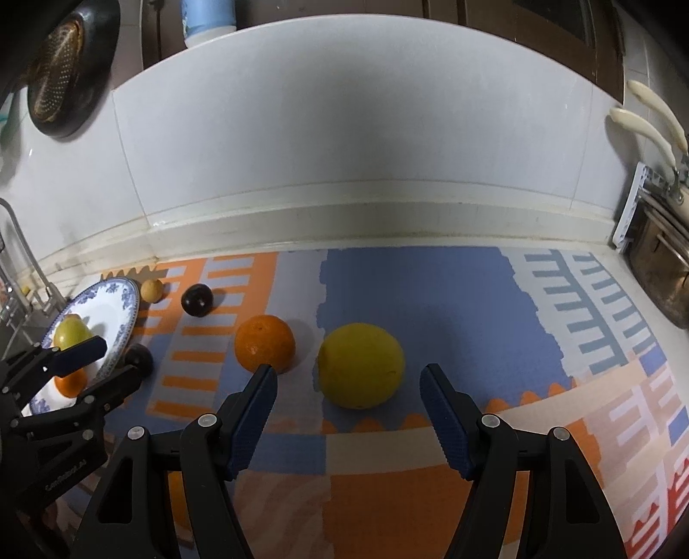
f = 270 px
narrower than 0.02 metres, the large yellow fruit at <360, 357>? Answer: No.
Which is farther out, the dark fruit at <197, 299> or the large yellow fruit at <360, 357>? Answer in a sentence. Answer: The dark fruit is more distant.
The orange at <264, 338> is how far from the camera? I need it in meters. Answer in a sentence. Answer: Its depth is about 0.152 metres.
